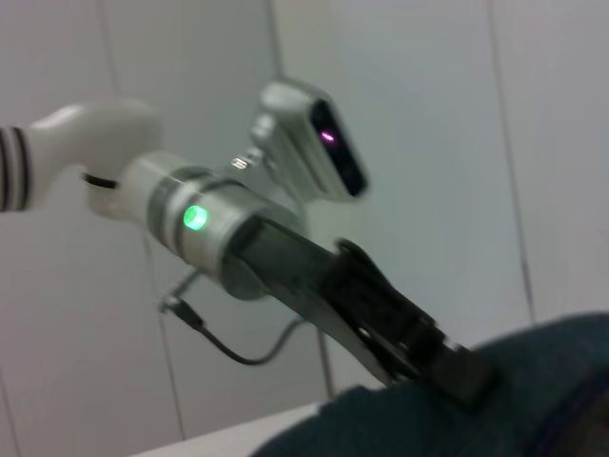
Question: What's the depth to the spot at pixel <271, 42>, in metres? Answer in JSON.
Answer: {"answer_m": 1.212}

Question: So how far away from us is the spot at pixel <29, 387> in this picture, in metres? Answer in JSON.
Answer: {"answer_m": 1.165}

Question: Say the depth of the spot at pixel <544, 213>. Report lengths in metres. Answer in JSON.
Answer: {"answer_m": 0.550}

